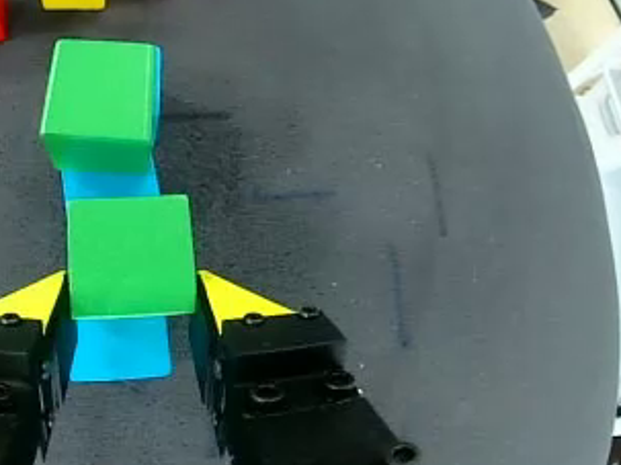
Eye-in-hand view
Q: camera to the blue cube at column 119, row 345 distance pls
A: around 0.115 m
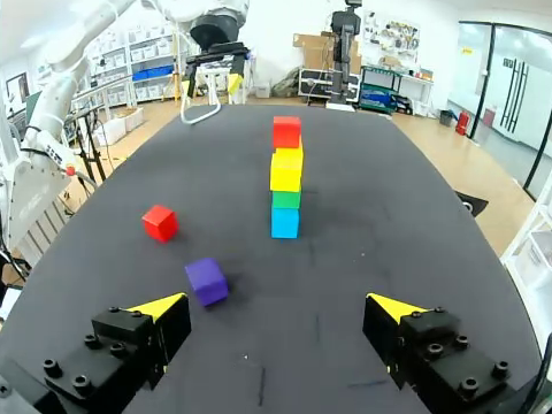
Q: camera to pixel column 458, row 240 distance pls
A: around 0.272 m
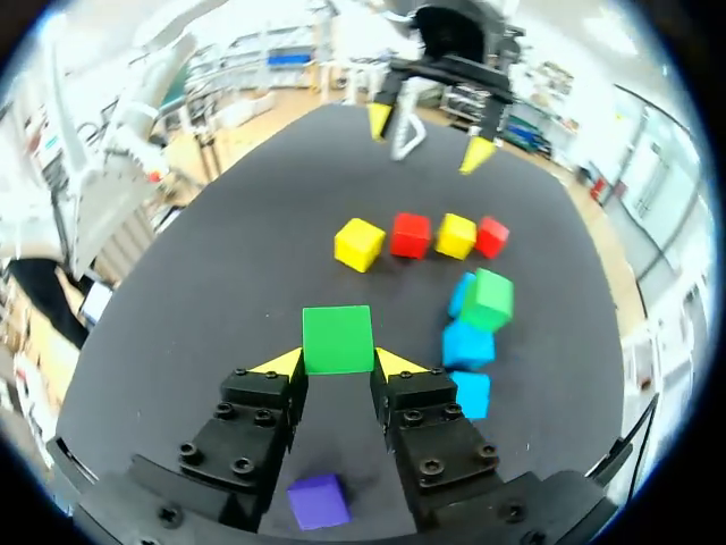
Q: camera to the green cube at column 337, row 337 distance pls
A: around 0.094 m
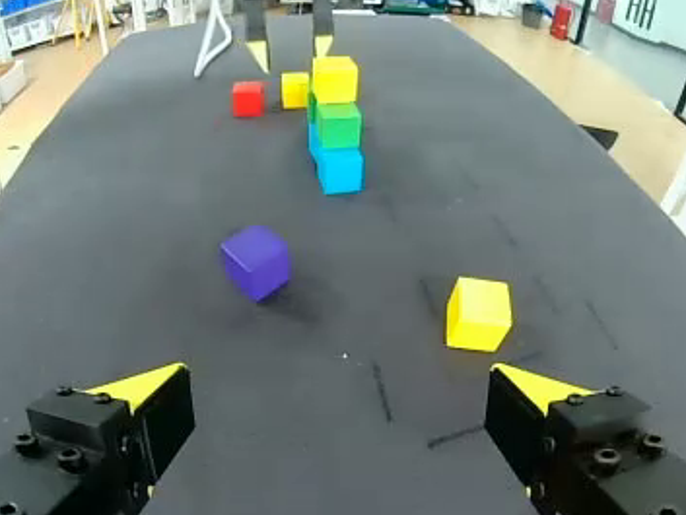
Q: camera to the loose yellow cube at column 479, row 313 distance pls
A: around 0.208 m
